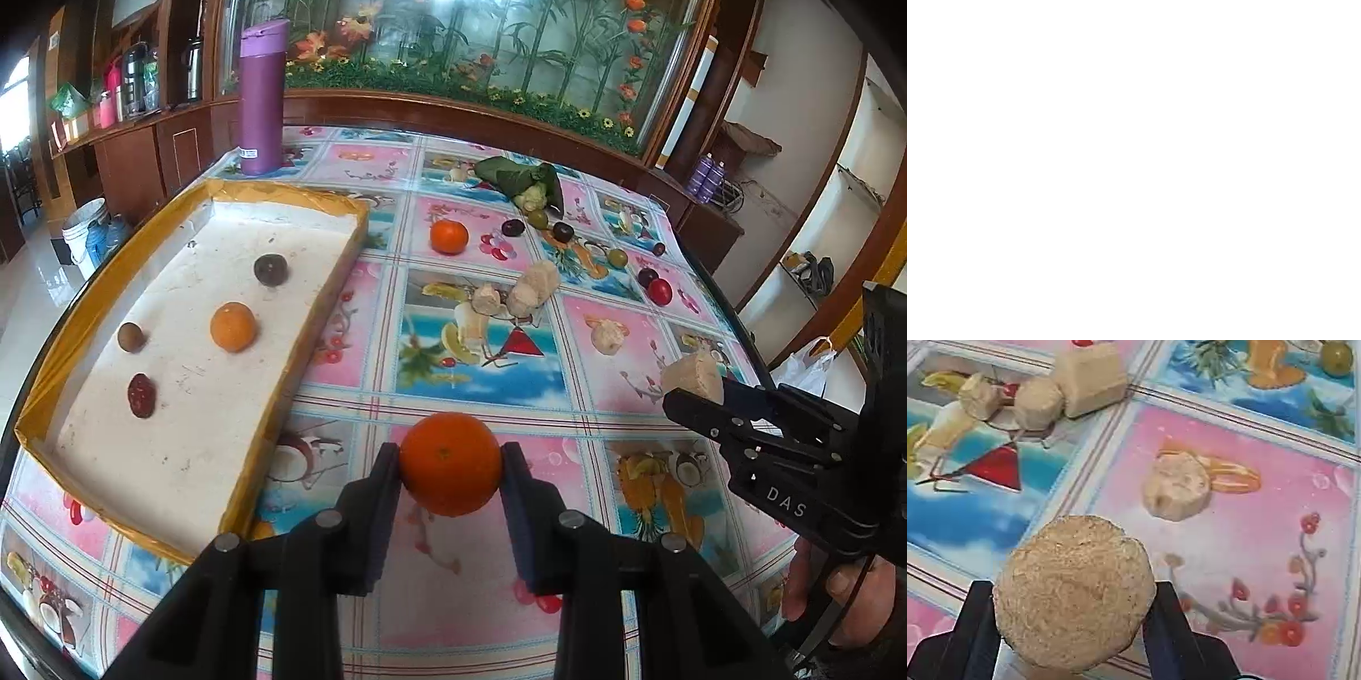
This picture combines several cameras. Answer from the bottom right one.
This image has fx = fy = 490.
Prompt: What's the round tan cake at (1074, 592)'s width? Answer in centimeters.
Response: 3.3

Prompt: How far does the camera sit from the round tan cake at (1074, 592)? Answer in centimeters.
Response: 10.2

